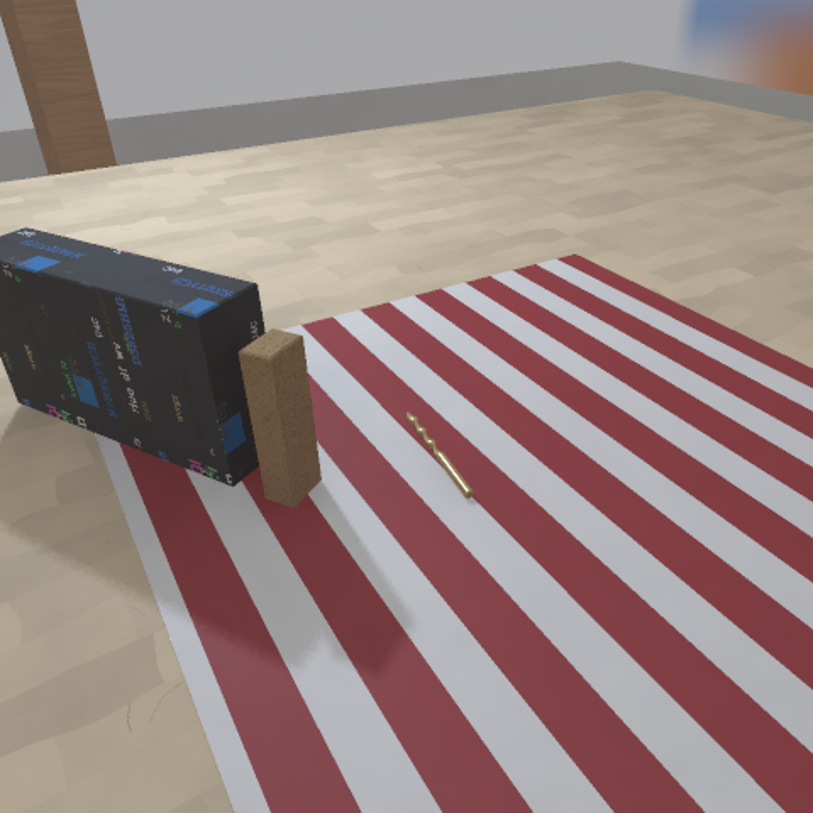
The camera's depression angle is 33°.
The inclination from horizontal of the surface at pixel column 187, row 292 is 0°.
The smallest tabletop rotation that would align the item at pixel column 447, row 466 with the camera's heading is 21°.
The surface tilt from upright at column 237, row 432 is 0°.
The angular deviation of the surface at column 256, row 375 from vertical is 0°.
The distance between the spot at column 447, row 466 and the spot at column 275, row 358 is 94 mm.
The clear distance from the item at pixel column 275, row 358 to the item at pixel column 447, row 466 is 51 mm.
